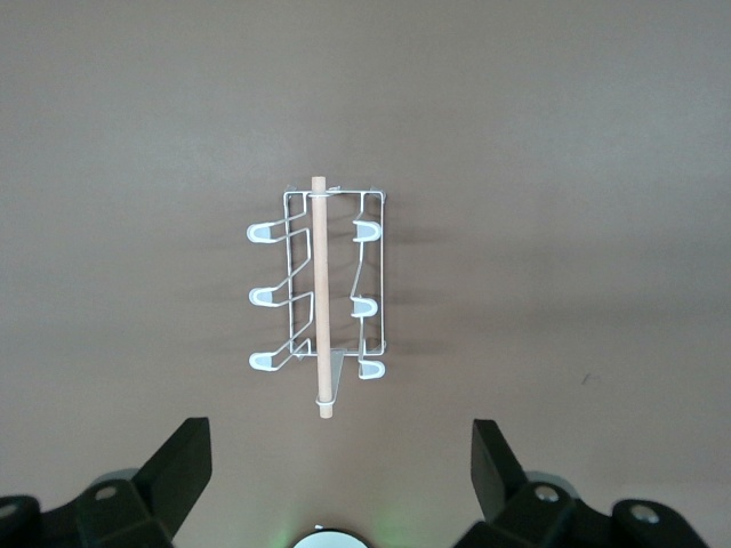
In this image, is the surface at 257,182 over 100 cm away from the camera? No.
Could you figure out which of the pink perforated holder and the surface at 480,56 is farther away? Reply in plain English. I can't find the pink perforated holder in this picture.
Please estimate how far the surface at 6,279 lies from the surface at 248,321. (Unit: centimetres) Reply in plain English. The segment joining the surface at 6,279 and the surface at 248,321 has a length of 35.0 cm.
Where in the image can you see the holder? 320,285
